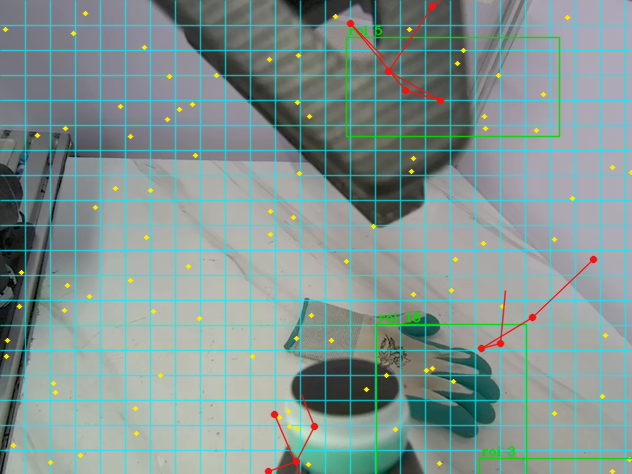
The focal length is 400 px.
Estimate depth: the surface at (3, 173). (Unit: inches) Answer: 13.3 in
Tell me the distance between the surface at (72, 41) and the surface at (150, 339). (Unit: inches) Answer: 16.2 in
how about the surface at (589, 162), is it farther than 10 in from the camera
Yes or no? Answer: yes
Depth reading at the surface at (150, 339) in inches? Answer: 15.8 in
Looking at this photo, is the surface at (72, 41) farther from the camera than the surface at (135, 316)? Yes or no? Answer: yes
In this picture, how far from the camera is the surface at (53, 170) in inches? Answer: 22.3 in
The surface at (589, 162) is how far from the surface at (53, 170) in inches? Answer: 31.0 in
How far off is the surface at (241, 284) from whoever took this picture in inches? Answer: 18.8 in
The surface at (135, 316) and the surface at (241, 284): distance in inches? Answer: 4.5 in
